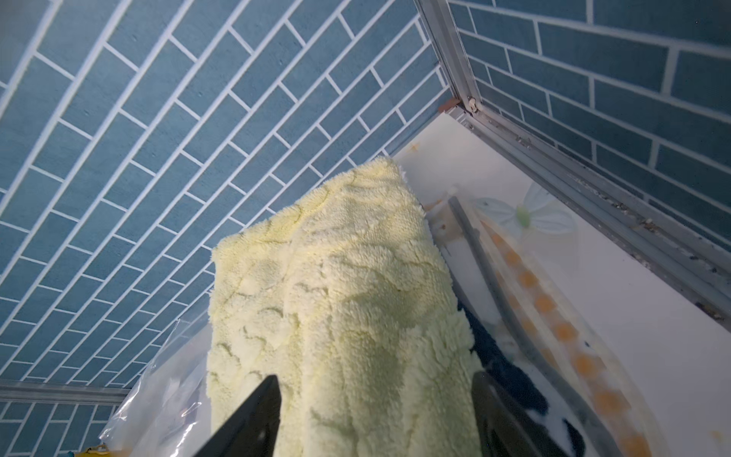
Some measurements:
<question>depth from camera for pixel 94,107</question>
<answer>Roughly 35.6cm from the viewpoint.</answer>
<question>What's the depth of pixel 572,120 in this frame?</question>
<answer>Estimated at 30.2cm.</answer>
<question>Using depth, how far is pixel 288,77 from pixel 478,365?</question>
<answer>It's about 43.3cm.</answer>
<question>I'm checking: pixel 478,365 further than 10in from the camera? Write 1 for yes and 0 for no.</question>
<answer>0</answer>
